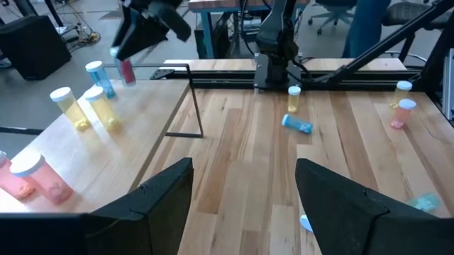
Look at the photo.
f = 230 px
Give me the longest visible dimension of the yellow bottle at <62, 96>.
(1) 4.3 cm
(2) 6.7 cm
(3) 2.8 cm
(2)

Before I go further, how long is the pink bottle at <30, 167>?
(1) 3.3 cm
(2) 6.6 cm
(2)

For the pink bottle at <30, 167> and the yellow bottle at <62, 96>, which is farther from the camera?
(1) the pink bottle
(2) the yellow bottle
(2)

